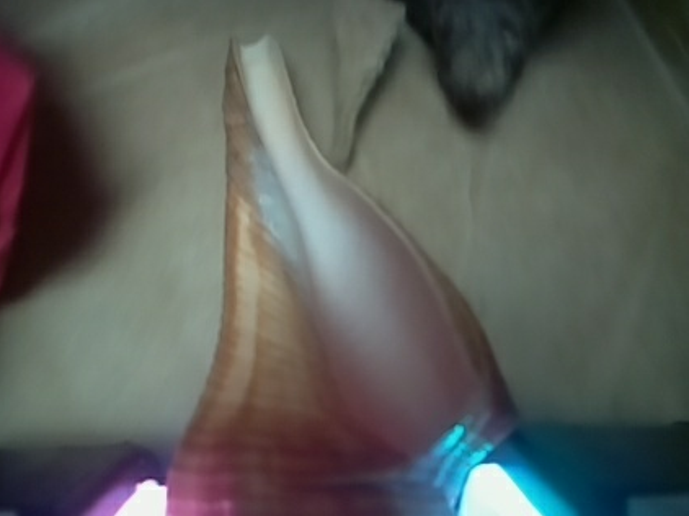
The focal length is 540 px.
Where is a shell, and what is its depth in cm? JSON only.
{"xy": [353, 402], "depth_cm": 6.9}
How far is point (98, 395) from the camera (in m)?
0.070
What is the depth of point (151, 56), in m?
0.075
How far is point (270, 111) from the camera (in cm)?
7.2
